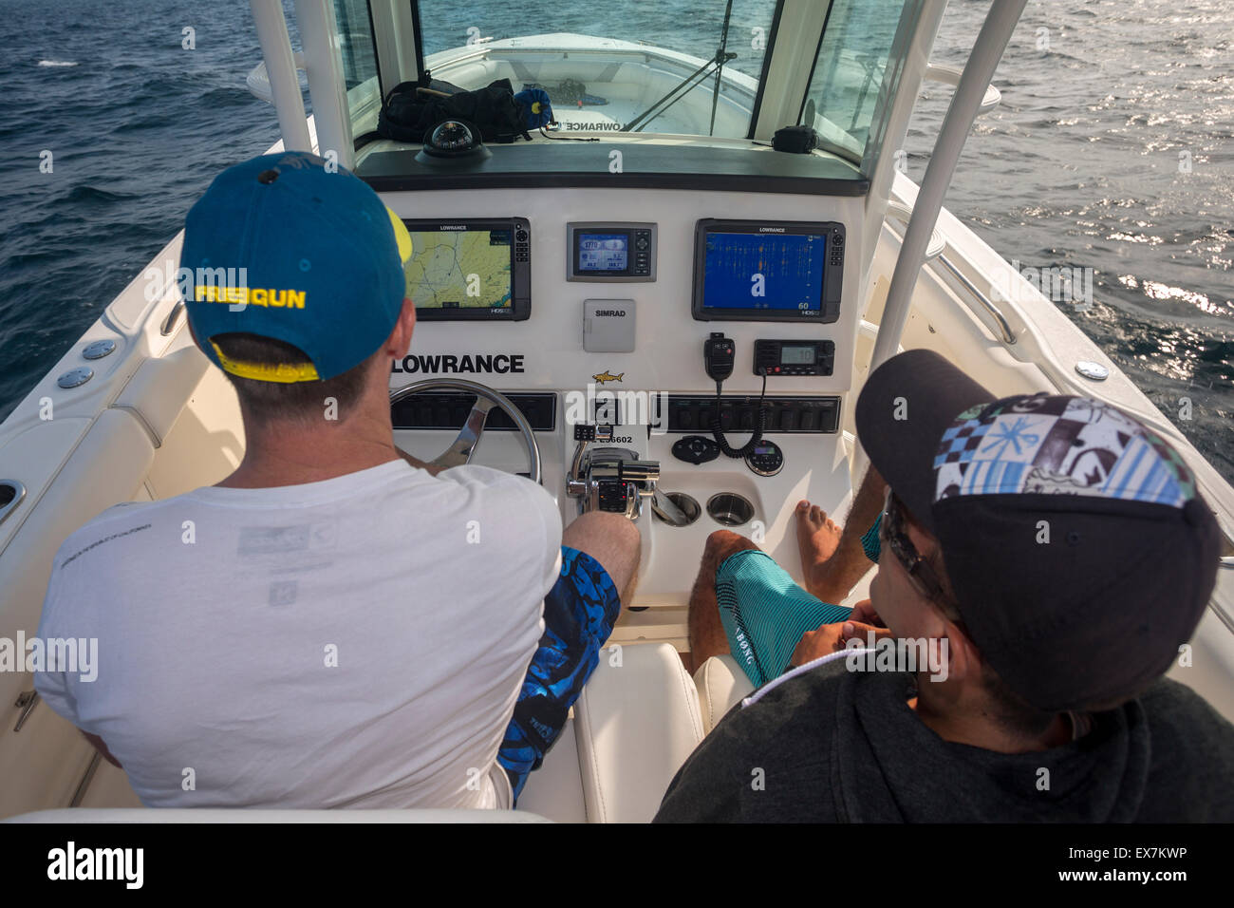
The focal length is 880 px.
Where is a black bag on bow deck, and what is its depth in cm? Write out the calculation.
Pixel: (452, 106)
Opposite edges: (382, 110), (521, 111)
Apparent span = √((521 - 382)² + (111 - 110)²) = 139 px
Real span ≈ 29.8 cm
Distance from the camera = focal length · real span / apparent span = 880 · 29.8 / 139 = 188.7 cm
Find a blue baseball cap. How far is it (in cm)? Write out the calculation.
Pixel: (294, 263)
Opposite edges: (188, 217), (398, 312)
Apparent span = √((398 - 188)² + (312 - 217)²) = 230 px
Real span ≈ 21.4 cm
Distance from the camera = focal length · real span / apparent span = 880 · 21.4 / 230 = 81.9 cm
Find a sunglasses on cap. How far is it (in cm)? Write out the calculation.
Pixel: (908, 551)
Opposite edges: (884, 497), (951, 608)
Apparent span = √((951 - 884)² + (608 - 497)²) = 130 px
Real span ≈ 11.4 cm
Distance from the camera = focal length · real span / apparent span = 880 · 11.4 / 130 = 77.2 cm
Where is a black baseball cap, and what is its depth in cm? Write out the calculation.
Pixel: (1047, 528)
Opposite edges: (884, 365), (1175, 656)
Apparent span = √((1175 - 884)² + (656 - 365)²) = 412 px
Real span ≈ 29.7 cm
Distance from the camera = focal length · real span / apparent span = 880 · 29.7 / 412 = 63.4 cm
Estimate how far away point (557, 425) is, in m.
1.758
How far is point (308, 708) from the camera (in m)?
0.736
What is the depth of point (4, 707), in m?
1.057
